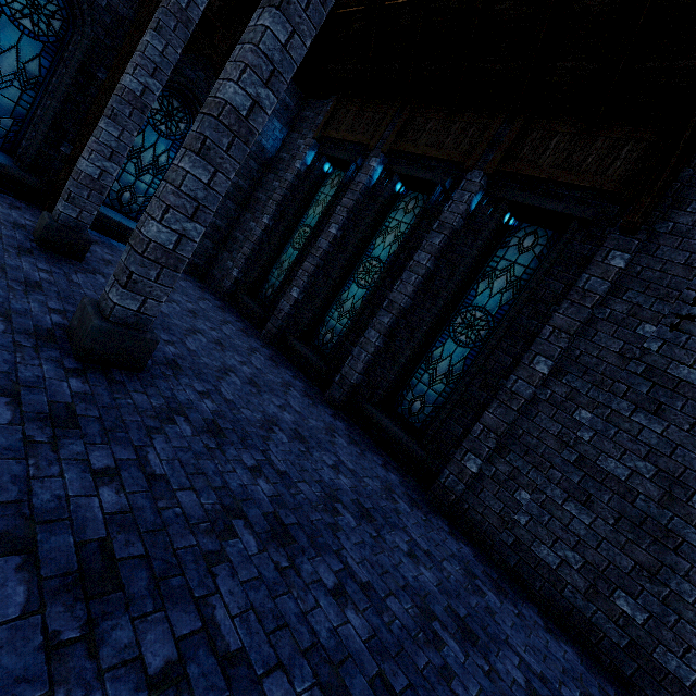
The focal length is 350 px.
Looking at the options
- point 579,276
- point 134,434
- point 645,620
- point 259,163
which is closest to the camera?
point 134,434

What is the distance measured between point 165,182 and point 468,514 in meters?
6.28

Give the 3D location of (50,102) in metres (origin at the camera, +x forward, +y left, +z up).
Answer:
(7.88, 6.73, 5.55)

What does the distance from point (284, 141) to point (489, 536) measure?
40.8 feet

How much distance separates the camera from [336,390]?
769 cm

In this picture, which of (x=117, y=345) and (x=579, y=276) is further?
(x=579, y=276)

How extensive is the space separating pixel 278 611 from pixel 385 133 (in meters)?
9.92

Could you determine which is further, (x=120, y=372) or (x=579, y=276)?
(x=579, y=276)

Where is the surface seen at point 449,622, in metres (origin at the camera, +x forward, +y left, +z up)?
(3.44, -1.00, -2.71)

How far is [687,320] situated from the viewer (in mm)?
4746

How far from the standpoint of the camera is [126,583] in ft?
6.79

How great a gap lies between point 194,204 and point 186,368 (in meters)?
2.43

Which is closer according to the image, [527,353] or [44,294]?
[44,294]

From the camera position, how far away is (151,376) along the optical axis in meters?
4.38

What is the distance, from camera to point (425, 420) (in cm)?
691

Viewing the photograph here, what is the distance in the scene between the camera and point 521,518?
206 inches

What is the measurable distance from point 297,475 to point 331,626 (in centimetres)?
180

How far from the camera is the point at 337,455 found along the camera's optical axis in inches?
217

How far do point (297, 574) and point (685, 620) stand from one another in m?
4.71

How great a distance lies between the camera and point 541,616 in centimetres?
462

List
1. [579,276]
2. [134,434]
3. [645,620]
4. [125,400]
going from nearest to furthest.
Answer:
[134,434], [125,400], [645,620], [579,276]

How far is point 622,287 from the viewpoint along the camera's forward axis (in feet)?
17.3

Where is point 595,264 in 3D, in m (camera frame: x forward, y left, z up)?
(5.48, -3.90, 1.31)
